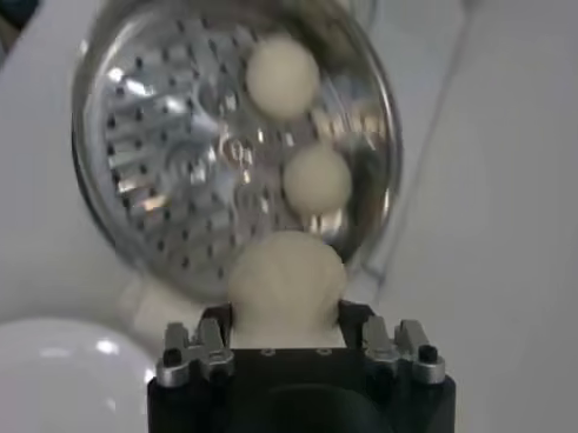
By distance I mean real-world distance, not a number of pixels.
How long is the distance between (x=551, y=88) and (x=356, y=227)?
419 millimetres

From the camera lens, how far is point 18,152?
1.364ft

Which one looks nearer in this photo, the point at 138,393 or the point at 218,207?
the point at 218,207

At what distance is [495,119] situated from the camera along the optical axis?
0.616m

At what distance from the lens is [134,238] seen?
0.334m

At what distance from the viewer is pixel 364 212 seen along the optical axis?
0.393 m

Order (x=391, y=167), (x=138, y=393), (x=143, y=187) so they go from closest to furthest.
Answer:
(x=143, y=187)
(x=391, y=167)
(x=138, y=393)

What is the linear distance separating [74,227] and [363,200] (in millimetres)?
329

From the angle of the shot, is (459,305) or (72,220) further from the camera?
(459,305)

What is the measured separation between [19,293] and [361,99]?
42.5 centimetres

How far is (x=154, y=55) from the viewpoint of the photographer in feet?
1.143

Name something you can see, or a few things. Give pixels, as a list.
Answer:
- gripped bun (286, 281)

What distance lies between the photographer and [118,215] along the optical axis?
12.82 inches

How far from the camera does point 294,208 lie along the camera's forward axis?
0.403 meters

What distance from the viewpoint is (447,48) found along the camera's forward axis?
75.5cm

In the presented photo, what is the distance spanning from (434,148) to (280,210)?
399 mm

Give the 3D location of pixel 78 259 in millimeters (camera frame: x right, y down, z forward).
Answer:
(-247, 50, 438)

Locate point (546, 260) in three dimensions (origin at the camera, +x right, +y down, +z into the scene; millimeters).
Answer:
(347, 60, 537)
